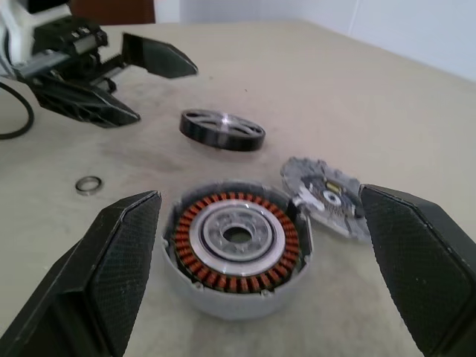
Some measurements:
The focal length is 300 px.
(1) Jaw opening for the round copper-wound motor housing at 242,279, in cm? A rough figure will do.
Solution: around 7 centimetres
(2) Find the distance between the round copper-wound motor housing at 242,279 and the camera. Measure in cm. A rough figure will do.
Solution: around 13 centimetres
